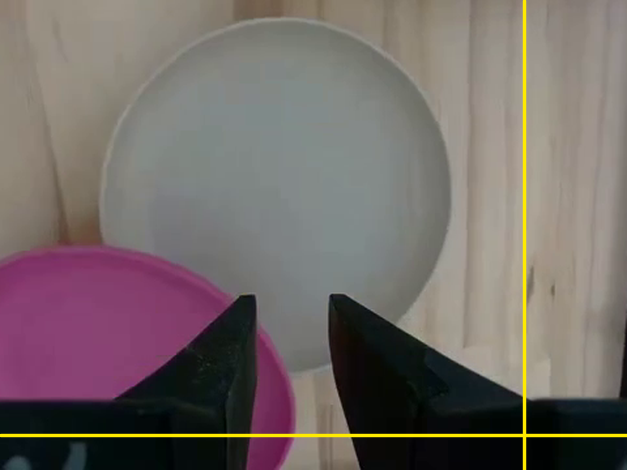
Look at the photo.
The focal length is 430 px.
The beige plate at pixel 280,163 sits 16.2 centimetres from the gripper's fingertips.
